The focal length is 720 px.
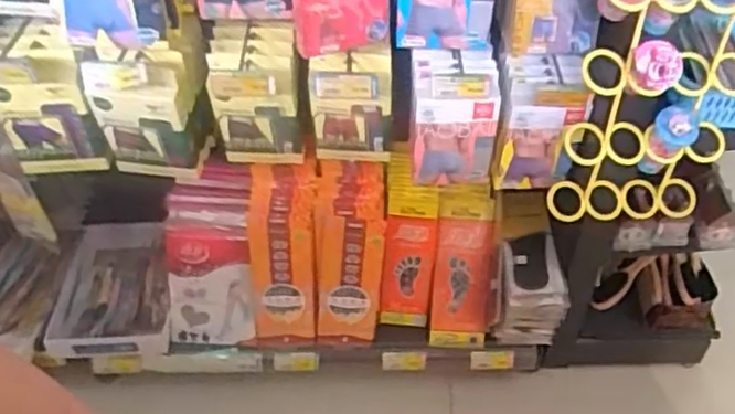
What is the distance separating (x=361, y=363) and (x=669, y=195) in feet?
2.190

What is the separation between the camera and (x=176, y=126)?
114.1 cm

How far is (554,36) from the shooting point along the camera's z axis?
1052 mm

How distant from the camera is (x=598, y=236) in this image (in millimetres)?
1207

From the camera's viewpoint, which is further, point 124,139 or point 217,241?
point 217,241

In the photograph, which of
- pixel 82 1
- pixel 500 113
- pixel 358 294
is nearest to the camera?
pixel 82 1

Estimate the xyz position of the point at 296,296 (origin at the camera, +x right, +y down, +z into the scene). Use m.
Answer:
(-0.126, 0.165, 1.328)

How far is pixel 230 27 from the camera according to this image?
46.30 inches

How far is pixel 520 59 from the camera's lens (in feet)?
3.722

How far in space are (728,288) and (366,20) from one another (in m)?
1.092

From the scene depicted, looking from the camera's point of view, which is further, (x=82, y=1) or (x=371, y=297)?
(x=371, y=297)

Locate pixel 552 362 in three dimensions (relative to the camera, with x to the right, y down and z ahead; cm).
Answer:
(38.2, 32.1, 142.7)

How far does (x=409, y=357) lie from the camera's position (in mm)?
1387

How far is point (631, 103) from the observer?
1.021 metres

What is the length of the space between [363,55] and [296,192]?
285mm

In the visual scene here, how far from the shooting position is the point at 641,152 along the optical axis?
40.44 inches

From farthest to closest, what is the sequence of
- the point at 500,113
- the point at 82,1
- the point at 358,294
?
the point at 358,294 → the point at 500,113 → the point at 82,1

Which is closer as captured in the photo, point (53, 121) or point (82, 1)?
point (82, 1)

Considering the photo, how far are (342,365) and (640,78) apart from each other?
80.8cm

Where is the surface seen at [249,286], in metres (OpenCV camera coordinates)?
(-0.209, 0.147, 1.338)

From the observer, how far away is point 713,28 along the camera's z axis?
120.5cm

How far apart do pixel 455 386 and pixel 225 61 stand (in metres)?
0.734

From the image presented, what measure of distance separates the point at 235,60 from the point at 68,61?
0.229 metres
